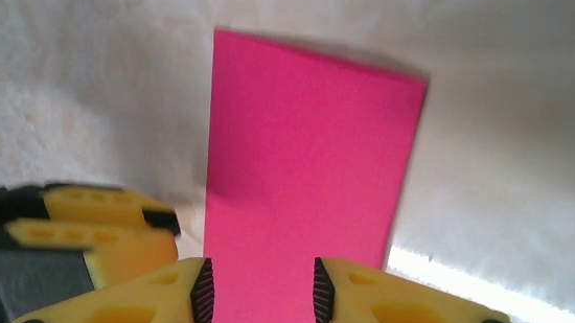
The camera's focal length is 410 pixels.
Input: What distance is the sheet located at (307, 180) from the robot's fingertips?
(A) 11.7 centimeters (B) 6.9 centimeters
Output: (B)
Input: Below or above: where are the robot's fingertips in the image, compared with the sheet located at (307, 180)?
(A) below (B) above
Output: (A)
